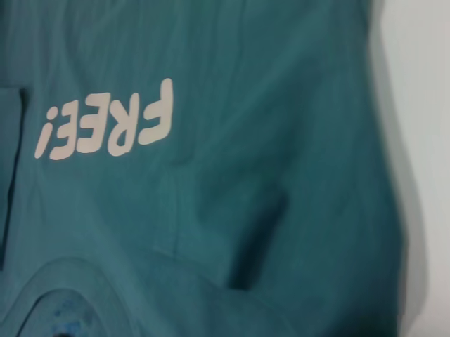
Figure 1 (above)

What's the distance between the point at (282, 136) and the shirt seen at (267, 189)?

The distance of the point at (282, 136) from the shirt seen at (267, 189) is about 3.1 cm.

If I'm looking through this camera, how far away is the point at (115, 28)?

The distance from the camera to the point at (115, 28) comes out to 37.5 cm.

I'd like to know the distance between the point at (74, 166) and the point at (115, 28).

Between the point at (74, 166) and the point at (115, 28), the distance is 12.6 cm.

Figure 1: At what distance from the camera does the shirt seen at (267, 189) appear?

The shirt seen at (267, 189) has a depth from the camera of 23.3 cm.

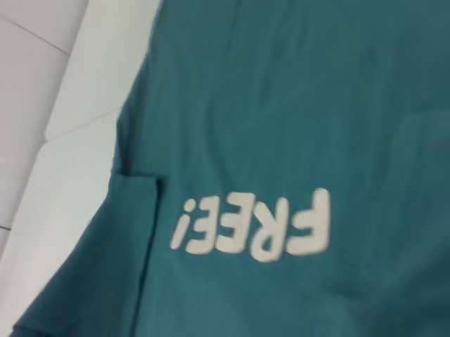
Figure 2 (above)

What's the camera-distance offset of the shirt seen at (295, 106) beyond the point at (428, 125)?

Seen from the camera, the shirt seen at (295, 106) lies further off than the point at (428, 125) by about 9.4 cm.

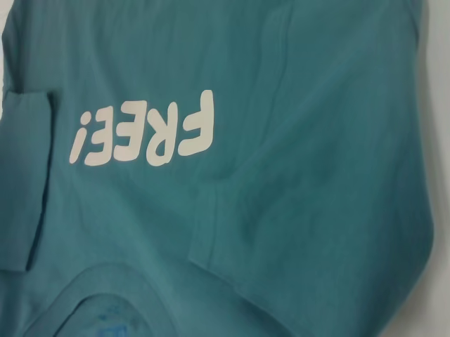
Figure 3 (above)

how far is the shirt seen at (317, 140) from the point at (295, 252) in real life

The shirt seen at (317, 140) lies at a distance from the point at (295, 252) of about 6.6 cm.

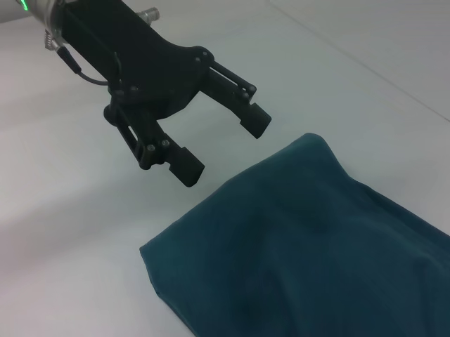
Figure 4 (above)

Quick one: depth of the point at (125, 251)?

In camera coordinates, the point at (125, 251) has a depth of 37.5 cm.

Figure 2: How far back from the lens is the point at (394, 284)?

Seen from the camera, the point at (394, 284) lies at a depth of 23.5 cm.

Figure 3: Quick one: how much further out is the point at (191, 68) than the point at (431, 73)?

Relative to the camera, the point at (191, 68) is deeper than the point at (431, 73) by 11.3 cm.

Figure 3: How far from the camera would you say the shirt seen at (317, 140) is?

From where the picture was taken, the shirt seen at (317, 140) is about 24.9 cm away.

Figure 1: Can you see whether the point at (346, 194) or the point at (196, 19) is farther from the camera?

Between the point at (346, 194) and the point at (196, 19), the greater distance from the camera belongs to the point at (196, 19).

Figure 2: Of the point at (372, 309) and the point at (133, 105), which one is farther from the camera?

Of the point at (133, 105) and the point at (372, 309), the one with the larger depth is the point at (133, 105).

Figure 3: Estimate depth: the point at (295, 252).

As far as I can tell, the point at (295, 252) is 24.3 cm from the camera.

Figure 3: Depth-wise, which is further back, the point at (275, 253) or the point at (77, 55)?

Of the point at (275, 253) and the point at (77, 55), the one farther from the camera is the point at (77, 55).

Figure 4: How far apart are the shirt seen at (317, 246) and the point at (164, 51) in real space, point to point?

The actual distance between the shirt seen at (317, 246) and the point at (164, 51) is close to 20.1 cm.

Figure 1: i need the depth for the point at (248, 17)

Along the camera's viewing axis, the point at (248, 17) is 27.8 cm out.

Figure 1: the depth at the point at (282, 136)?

The distance from the camera to the point at (282, 136) comes out to 23.6 cm.

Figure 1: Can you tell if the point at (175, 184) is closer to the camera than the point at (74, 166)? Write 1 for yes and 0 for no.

1

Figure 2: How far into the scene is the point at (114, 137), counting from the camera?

Measured from the camera, the point at (114, 137) is 62.0 cm away.

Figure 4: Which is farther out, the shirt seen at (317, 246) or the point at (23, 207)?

Between the shirt seen at (317, 246) and the point at (23, 207), the object deeper in the scene is the point at (23, 207).

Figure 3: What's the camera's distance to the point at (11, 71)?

Measured from the camera, the point at (11, 71) is 51.5 cm away.

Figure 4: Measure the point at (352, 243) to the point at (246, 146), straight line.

The direct distance between the point at (352, 243) and the point at (246, 146) works out to 16.1 cm.

